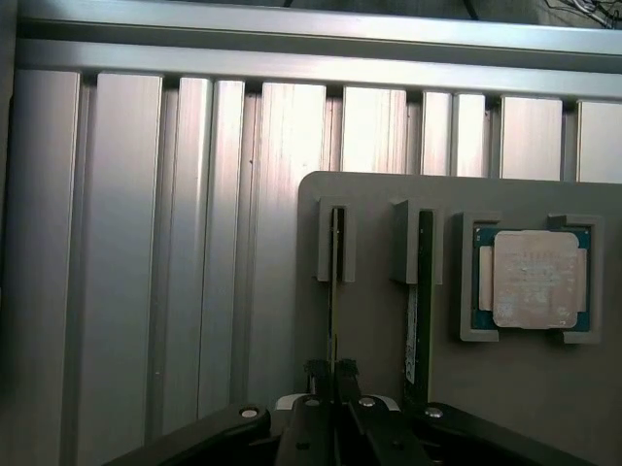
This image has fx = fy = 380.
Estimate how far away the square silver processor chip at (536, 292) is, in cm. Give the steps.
Actual span ~ 4.3 cm
Opposite edges: (535, 329), (539, 231)
Span in the image = sqrt((539 - 535)**2 + (329 - 231)**2) = 98 px
Distance = focal length * actual span / span in the image = 380 * 4.3 / 98 = 16.7 cm
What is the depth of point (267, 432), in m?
0.10
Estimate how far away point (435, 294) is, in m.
0.18
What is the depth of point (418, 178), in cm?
18.2
